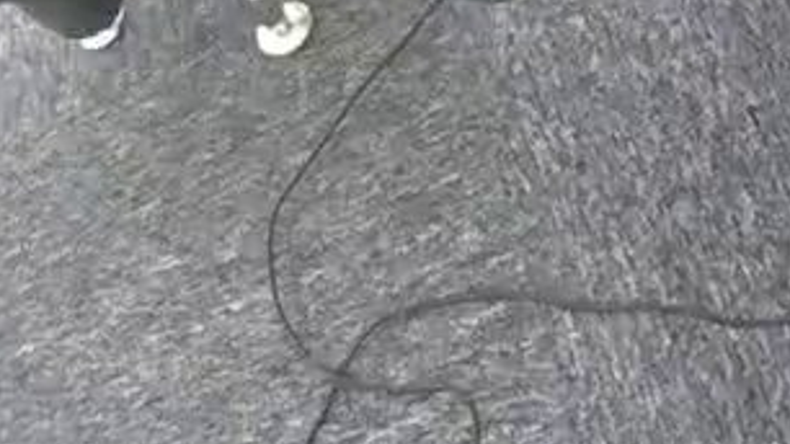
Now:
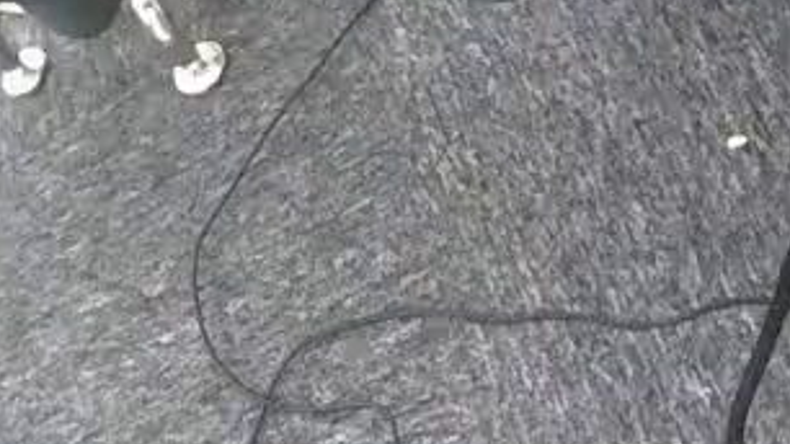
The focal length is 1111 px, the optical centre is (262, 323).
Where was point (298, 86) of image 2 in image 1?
[388, 53]
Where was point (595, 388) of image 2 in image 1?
[690, 386]
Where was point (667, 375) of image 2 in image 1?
[770, 377]
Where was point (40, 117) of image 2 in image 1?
[116, 71]
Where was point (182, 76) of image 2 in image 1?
[265, 36]
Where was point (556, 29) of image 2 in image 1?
[667, 6]
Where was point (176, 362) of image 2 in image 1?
[246, 331]
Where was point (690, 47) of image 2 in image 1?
out of view
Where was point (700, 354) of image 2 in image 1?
out of view
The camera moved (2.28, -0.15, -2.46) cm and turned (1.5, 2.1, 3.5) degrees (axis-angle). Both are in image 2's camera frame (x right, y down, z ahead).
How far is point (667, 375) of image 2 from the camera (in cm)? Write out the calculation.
In image 1: (770, 377)
Lens distortion: small
Corrected for the turn = (770, 377) rotated by (-1.5, -2.1, -3.5) degrees = (725, 376)
Shift in x = 725 - 667 = 58 px
Pixels from centre = 725 - 262 = 463 px
Depth = (focal length * move right - pixels from centre * move ahead) / shift = (1111 * 2.28 - 463 * (-2.46)) / 58 = (2533.08 - (-1138.98)) / 58 = 3672.06 / 58 = 63.3 cm
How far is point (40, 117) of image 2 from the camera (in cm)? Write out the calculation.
In image 1: (116, 71)
Lens distortion: small
Corrected for the turn = (116, 71) rotated by (-1.5, -2.1, -3.5) degrees = (61, 111)
Shift in x = 61 - 40 = 21 px
Pixels from centre = 61 - 262 = -201 px
Depth = (focal length * move right - pixels from centre * move ahead) / shift = (1111 * 2.28 - (-201) * (-2.46)) / 21 = (2533.08 - 494.46) / 21 = 2038.62 / 21 = 97.1 cm
